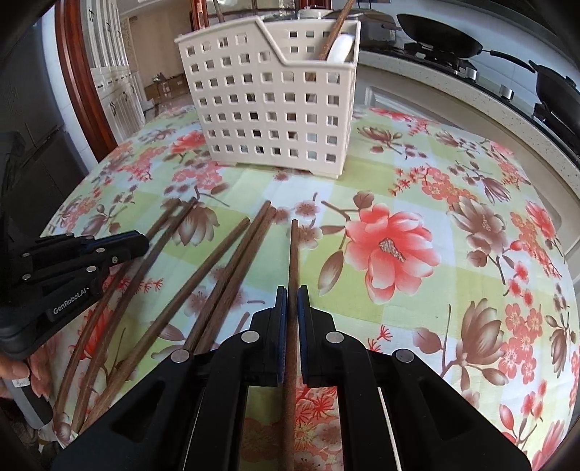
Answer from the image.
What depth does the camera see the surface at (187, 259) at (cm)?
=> approx. 15.7 centimetres
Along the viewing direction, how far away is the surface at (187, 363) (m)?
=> approx. 0.058 metres
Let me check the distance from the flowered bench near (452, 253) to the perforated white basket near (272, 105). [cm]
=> approx. 18.8 centimetres
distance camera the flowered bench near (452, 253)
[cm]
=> approx. 14.5 centimetres
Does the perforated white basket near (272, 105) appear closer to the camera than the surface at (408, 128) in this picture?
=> yes
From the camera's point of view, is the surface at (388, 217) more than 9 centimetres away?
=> yes
